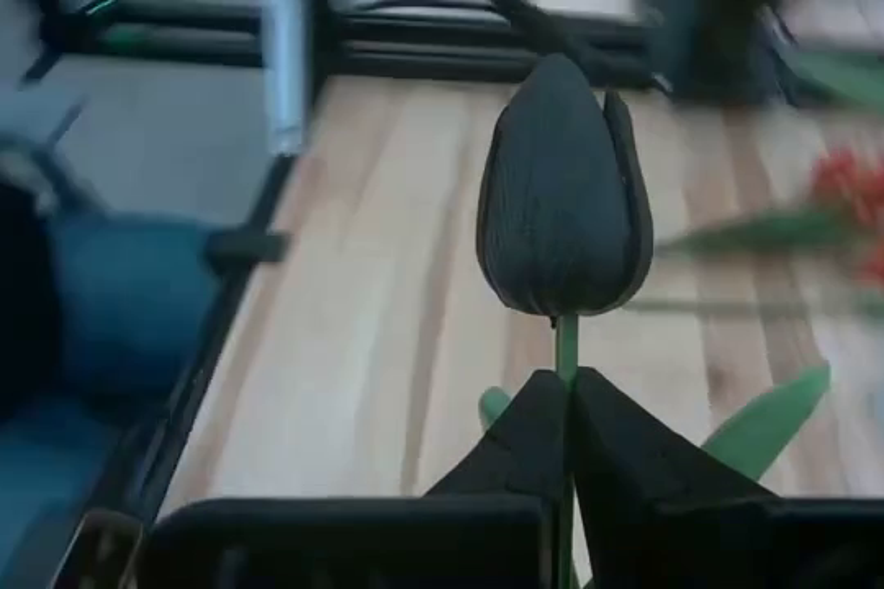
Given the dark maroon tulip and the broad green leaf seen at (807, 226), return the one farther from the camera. the broad green leaf
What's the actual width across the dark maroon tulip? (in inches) 1.2 in
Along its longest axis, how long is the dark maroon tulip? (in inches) 2.1 in
